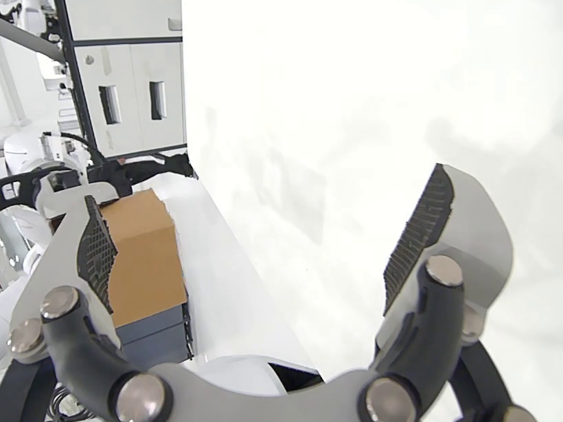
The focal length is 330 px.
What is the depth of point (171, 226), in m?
0.258
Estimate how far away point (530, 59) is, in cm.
15.7
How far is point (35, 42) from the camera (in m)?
0.924
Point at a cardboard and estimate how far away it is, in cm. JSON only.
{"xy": [147, 284], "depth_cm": 26.1}
